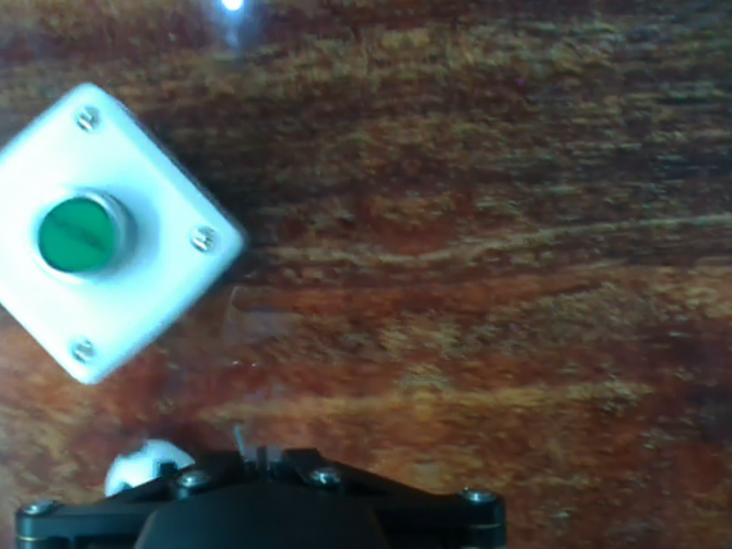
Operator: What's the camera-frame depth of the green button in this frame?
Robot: 205mm
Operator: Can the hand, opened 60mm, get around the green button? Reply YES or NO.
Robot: YES
